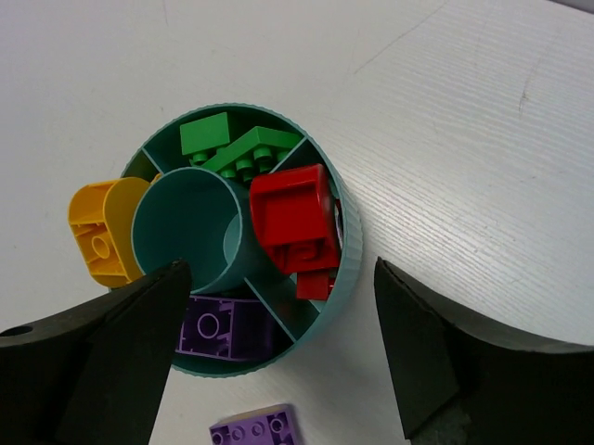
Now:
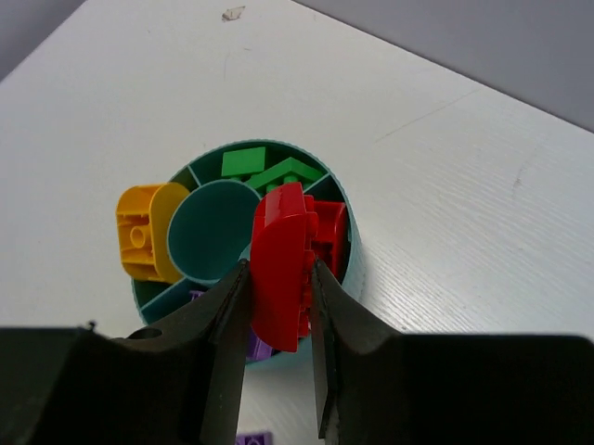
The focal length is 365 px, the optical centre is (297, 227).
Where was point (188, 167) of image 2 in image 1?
[143, 150]
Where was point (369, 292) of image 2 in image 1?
[370, 249]
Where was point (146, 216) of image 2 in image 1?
[102, 224]
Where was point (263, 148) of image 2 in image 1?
[224, 114]
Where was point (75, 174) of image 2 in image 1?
[29, 166]
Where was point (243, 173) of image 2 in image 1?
[207, 148]
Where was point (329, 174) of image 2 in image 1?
[305, 138]
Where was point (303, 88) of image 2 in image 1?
[261, 20]
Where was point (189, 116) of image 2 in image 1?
[137, 77]
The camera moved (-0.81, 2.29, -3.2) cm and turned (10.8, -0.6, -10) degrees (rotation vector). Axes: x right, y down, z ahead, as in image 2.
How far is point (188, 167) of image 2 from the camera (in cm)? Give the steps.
Match in image 1: (143, 150)
Lens distortion: small
Without the rotation = (143, 150) rotated by (-10.8, 0.6, 10) degrees = (161, 196)
Parallax in y = 196 - 167 = 29 px
Pixels from centre = 196 - 227 = -31 px
Depth = (focal length · move down - pixels from centre · move ahead) / parallax = (365 · 2.29 - (-31) · (-3.2)) / 29 = (835.85 - 99.2) / 29 = 736.65 / 29 = 25.4 cm
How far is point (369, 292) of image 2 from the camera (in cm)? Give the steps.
Match in image 1: (370, 249)
Lens distortion: small
Without the rotation = (370, 249) rotated by (-10.8, 0.6, 10) degrees = (365, 333)
Parallax in y = 333 - 292 = 41 px
Pixels from centre = 333 - 227 = 106 px
Depth = (focal length · move down - pixels from centre · move ahead) / parallax = (365 · 2.29 - 106 · (-3.2)) / 41 = (835.85 - (-339.2)) / 41 = 1175.05 / 41 = 28.7 cm
